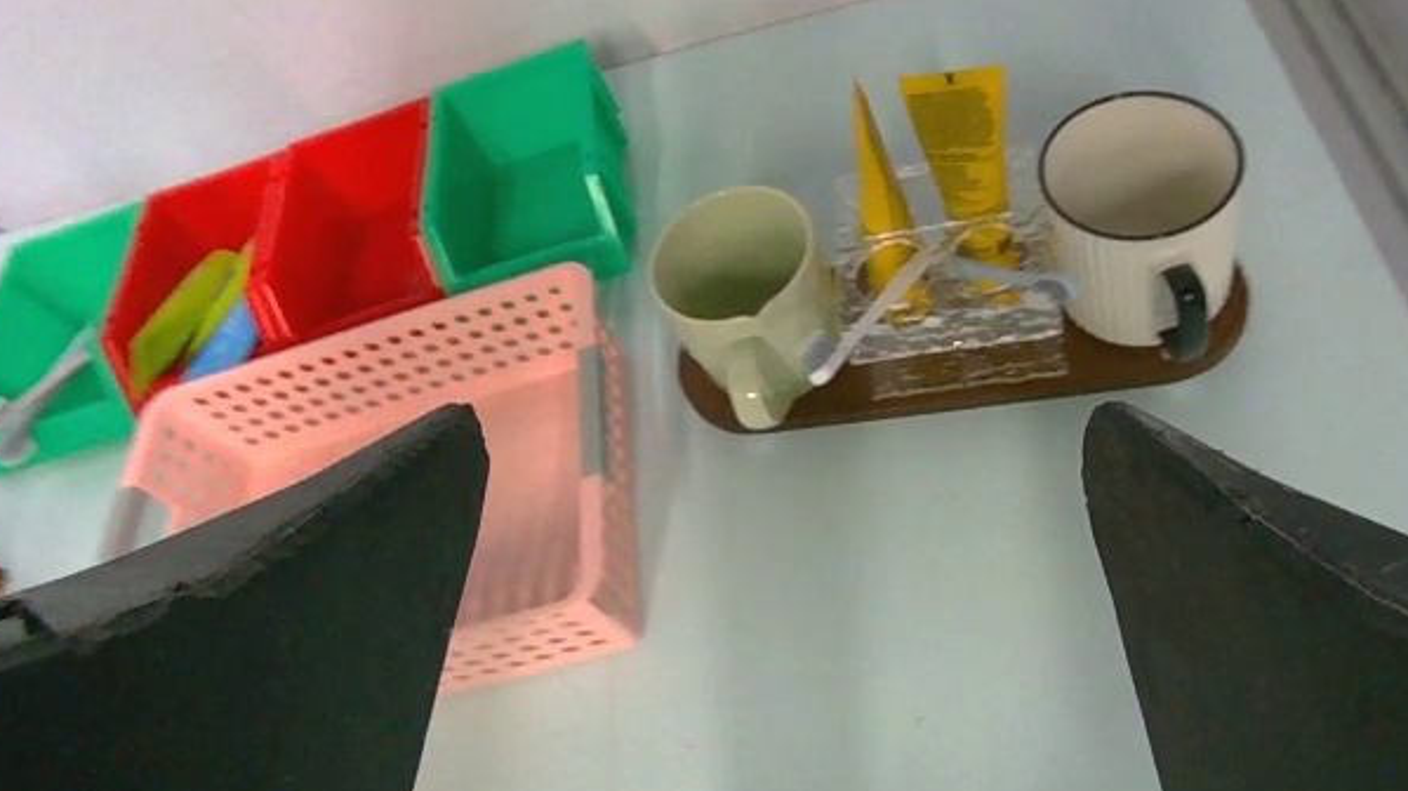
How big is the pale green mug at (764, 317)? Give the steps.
Actual size ~ 11.2 cm
Edge pixels: (701, 198), (804, 391)
Size in the image = sqrt((804 - 701)**2 + (391 - 198)**2) = 219 px
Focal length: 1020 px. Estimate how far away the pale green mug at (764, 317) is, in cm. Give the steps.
Distance = focal length * actual size / size in the image = 1020 * 11.2 / 219 = 52.2 cm
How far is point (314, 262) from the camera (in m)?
0.712
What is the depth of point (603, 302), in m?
0.659
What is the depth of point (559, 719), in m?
0.503
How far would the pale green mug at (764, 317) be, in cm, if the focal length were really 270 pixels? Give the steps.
Distance = focal length * actual size / size in the image = 270 * 11.2 / 219 = 13.8 cm
